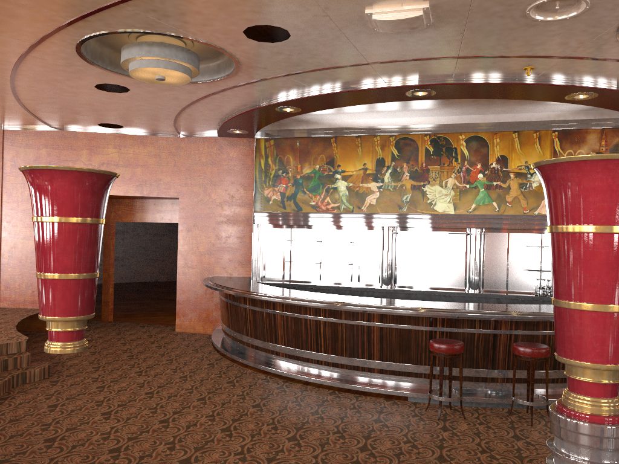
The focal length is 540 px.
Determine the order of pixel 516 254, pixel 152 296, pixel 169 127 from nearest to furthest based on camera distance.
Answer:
pixel 516 254
pixel 169 127
pixel 152 296

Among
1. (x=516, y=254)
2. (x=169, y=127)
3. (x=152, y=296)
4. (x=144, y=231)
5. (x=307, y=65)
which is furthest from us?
(x=144, y=231)

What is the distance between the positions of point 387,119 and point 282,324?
4103 millimetres

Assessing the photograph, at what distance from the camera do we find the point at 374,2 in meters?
4.15

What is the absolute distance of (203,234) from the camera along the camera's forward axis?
9.67 metres

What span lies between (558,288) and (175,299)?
14308mm

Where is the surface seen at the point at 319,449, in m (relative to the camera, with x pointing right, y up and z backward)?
(0.08, -1.76, -4.50)

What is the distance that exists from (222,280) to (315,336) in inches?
109

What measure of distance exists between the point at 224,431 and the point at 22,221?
21.9ft

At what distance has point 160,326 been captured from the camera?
10.3 metres

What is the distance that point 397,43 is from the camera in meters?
4.98

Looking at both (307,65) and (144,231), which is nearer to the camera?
(307,65)

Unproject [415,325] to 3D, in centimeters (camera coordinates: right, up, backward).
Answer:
(119, -97, -599)

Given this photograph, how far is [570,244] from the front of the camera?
1.59m

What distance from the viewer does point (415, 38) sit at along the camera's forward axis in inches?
192

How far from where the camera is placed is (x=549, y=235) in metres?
1.69

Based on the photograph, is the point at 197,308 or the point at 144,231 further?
the point at 144,231

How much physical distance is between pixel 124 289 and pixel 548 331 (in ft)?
47.2

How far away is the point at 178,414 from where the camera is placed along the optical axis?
5269mm

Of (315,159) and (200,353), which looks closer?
(200,353)

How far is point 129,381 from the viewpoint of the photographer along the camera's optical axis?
641 centimetres

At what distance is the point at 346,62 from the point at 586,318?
4520 mm

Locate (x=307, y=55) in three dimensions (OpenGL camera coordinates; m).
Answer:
(-0.02, 1.85, -5.38)
